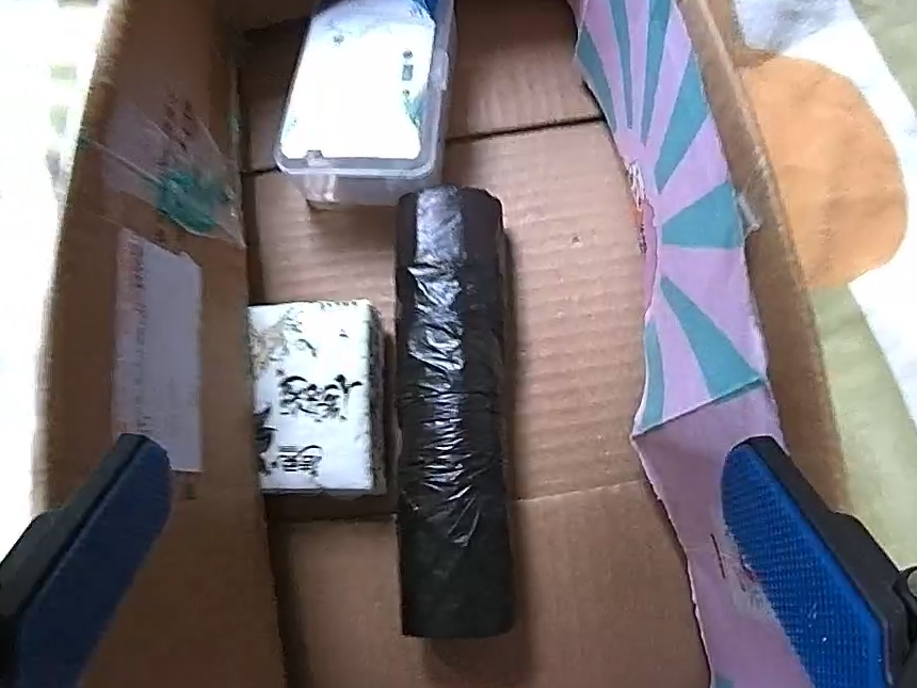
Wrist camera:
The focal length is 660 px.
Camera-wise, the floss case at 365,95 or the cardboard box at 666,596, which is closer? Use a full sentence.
Of the floss case at 365,95 and the cardboard box at 666,596, the camera is closer to the cardboard box.

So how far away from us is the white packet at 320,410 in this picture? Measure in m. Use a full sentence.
The distance between the lens and the white packet at 320,410 is 0.201 m.

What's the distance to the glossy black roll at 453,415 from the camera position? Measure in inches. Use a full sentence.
The glossy black roll at 453,415 is at a depth of 7.7 in.

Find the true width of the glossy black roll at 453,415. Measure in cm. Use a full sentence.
Edge to edge, the glossy black roll at 453,415 spans 3.3 cm.

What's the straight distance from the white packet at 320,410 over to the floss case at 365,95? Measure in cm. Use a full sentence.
Measured point to point, the white packet at 320,410 and the floss case at 365,95 are 11.1 cm apart.

